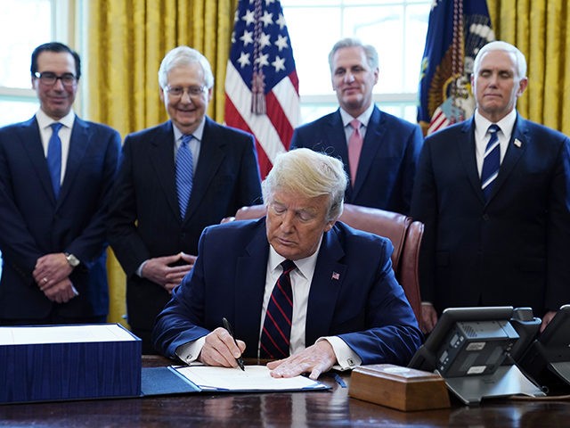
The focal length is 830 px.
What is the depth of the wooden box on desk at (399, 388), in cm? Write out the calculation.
Edges: (349, 379), (450, 399)
Real span: about 26.1 cm
Span in the image = sqrt((450 - 349)^2 + (399 - 379)^2) = 103 px
Depth = focal length * real span / span in the image = 830 * 26.1 / 103 = 210.3 cm
